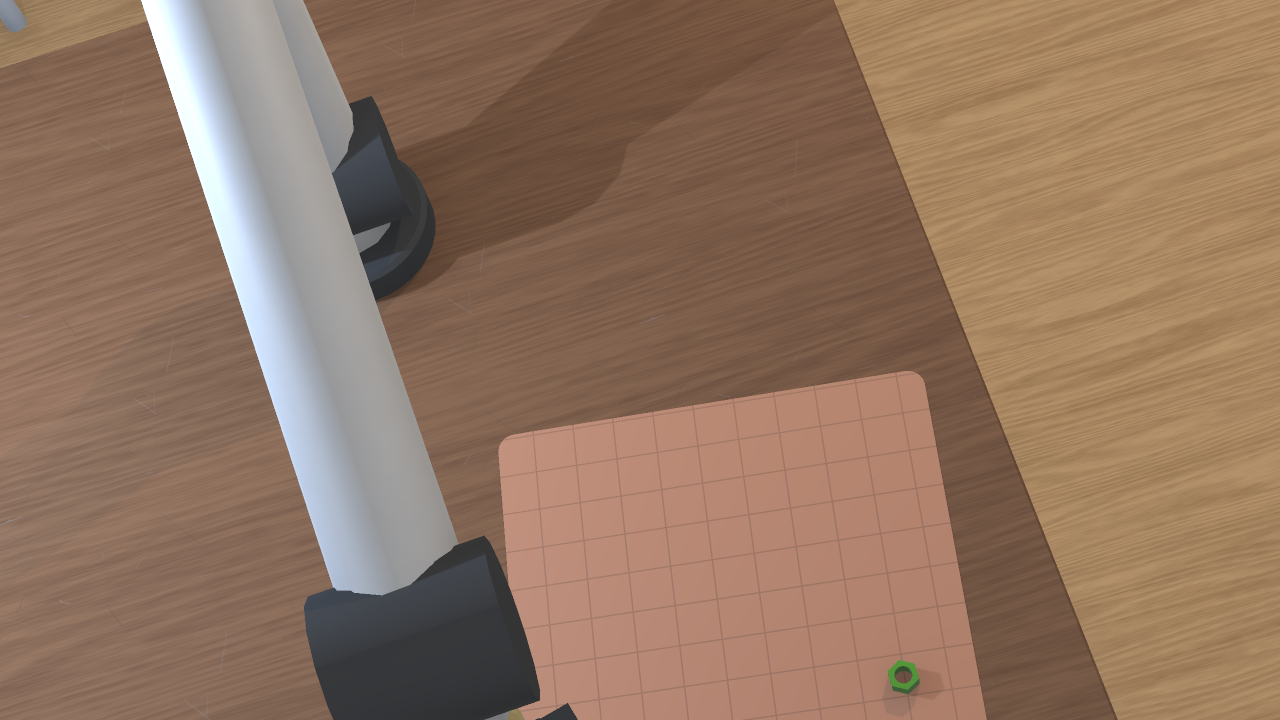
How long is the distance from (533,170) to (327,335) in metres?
0.54

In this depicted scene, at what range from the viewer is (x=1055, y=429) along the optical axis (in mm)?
2409

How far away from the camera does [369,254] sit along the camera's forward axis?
166.3 cm

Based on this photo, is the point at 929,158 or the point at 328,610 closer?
the point at 328,610

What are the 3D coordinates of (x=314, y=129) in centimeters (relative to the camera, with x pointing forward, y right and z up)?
(126.1, -19.1, 13.5)

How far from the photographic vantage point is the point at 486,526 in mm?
1580

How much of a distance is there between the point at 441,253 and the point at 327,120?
0.578 feet

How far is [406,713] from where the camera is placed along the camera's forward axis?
115.5 centimetres

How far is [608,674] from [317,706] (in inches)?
8.32

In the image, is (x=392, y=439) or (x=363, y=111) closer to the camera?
(x=392, y=439)

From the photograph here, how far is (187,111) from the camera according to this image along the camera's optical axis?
1.25 m

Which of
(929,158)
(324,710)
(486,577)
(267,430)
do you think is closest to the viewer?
(486,577)

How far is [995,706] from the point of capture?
1459mm

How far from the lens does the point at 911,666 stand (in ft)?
4.82

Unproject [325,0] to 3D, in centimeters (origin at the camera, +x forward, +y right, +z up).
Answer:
(182.9, -26.7, 30.6)

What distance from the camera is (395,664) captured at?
3.765ft

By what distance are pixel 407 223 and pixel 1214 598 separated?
1.07 m
